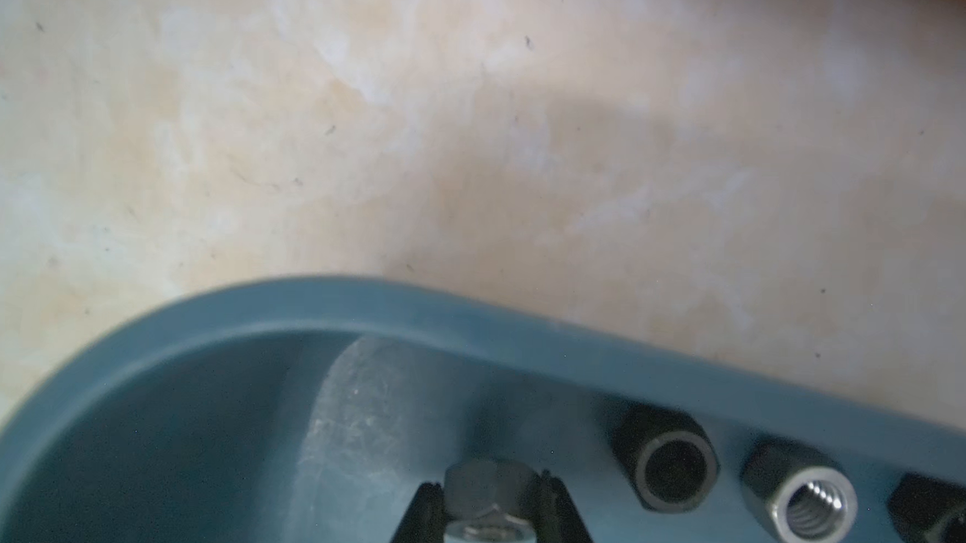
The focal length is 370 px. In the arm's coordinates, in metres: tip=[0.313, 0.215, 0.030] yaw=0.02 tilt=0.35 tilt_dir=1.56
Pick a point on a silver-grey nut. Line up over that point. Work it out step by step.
Silver-grey nut: pixel (484, 482)
Spot straight below the gripper: (493, 488)
Offset right in the image: about -0.003 m
Offset up in the image: about 0.005 m
Image right, in the arm's axes = (cos(yaw), sin(yaw)) = (cos(0.02), sin(0.02)) = (1.000, 0.020)
Image up, in the arm's axes = (-sin(yaw), cos(yaw)) = (-0.020, 1.000)
Move = offset right * image right + offset up * image up = -0.003 * (1.000, 0.020) + 0.005 * (-0.020, 1.000) = (-0.003, 0.005) m
Goal = tip + move = (0.313, 0.215) + (-0.003, 0.005) = (0.310, 0.220) m
Distance to move = sqrt((-0.003)^2 + 0.005^2) = 0.006 m
Lined up before moving (within 0.02 m)? 0.006 < 0.02, so yes
